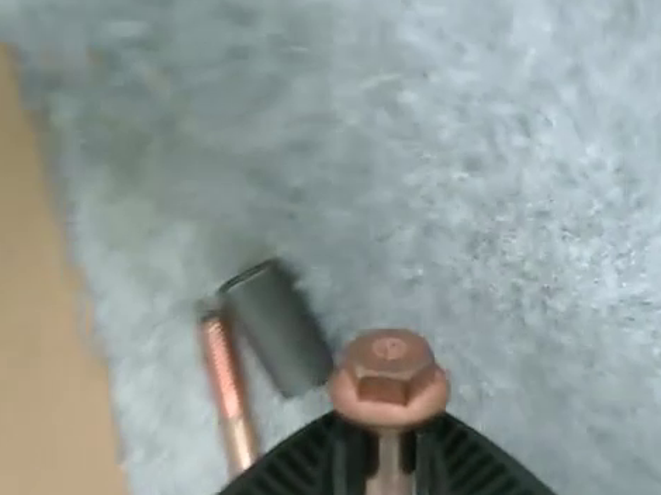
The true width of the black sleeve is 1.8cm.
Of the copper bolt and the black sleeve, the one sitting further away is the black sleeve.
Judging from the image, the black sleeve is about 3.5cm long.
